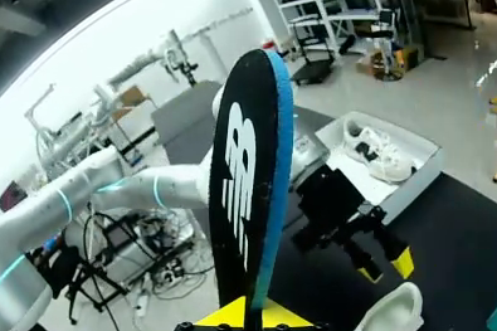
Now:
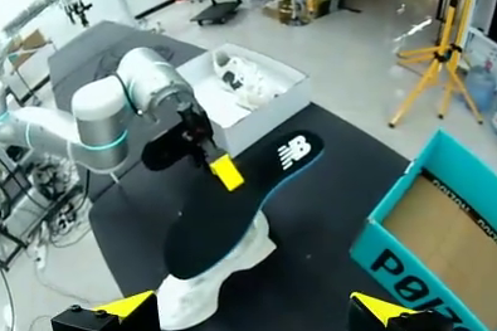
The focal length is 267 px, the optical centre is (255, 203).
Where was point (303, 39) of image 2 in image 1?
[400, 95]
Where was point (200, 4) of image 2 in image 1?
[293, 63]
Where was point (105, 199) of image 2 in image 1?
hidden
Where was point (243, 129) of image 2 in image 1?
[390, 205]
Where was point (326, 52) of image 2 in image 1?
[425, 107]
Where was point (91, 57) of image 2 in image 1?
[201, 117]
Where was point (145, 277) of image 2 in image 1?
out of view
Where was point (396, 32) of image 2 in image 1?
[479, 74]
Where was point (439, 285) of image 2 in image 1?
out of view
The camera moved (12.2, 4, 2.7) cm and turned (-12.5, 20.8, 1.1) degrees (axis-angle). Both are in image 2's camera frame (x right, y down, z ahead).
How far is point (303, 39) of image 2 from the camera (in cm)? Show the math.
In image 1: (400, 95)
Lens distortion: too large to triangulate
Depth by eye ≈ 240.1 cm
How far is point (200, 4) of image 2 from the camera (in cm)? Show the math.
In image 1: (293, 63)
Lens distortion: too large to triangulate
Depth by eye ≈ 359.9 cm
